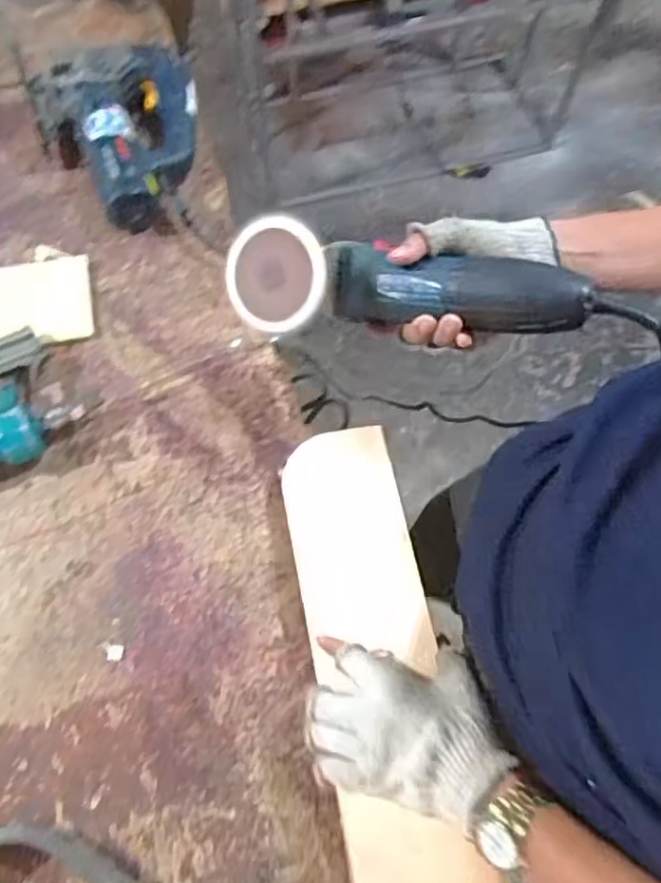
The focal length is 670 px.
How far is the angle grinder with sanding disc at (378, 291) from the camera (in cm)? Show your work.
Opposite edges: (226, 293), (586, 283)
True span ≈ 28.3 cm
Span in pixels = sqrt((586 - 226)^2 + (293 - 283)^2) = 360 px
Distance = focal length * true span / span in pixels = 670 * 28.3 / 360 = 52.7 cm
